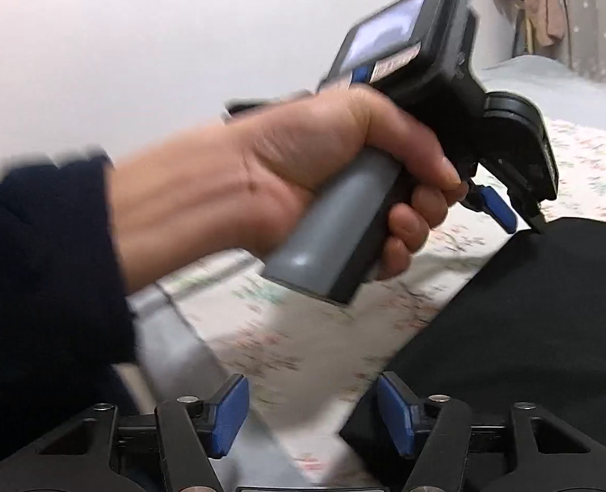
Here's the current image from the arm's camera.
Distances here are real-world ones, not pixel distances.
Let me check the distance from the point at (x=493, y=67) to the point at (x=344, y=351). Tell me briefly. Estimated: 137.3cm.
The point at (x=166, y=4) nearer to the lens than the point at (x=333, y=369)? No.
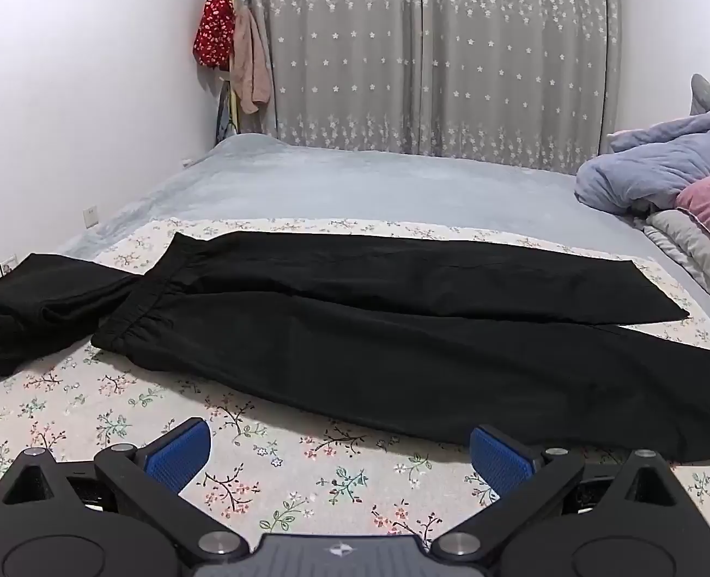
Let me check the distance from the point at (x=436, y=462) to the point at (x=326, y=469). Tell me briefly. Estimated: 9.5cm.
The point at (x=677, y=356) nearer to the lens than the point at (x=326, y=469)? No.
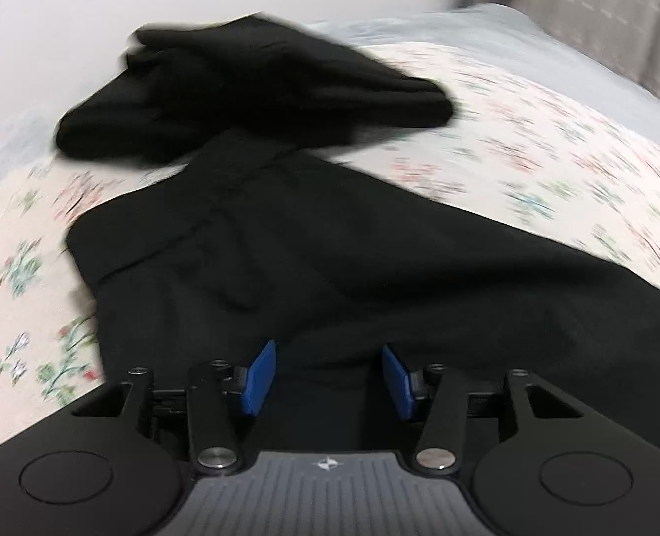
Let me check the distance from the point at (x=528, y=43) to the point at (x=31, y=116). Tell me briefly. Estimated: 96.4cm.
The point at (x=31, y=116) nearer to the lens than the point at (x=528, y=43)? Yes.
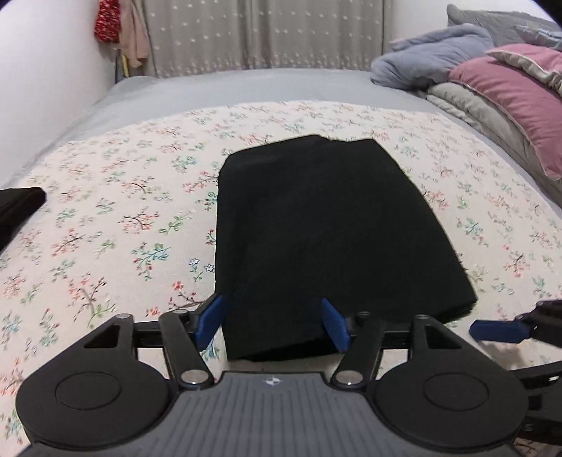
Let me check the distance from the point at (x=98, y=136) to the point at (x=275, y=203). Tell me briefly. Estimated: 55.7cm.
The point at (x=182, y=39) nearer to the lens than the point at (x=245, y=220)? No.
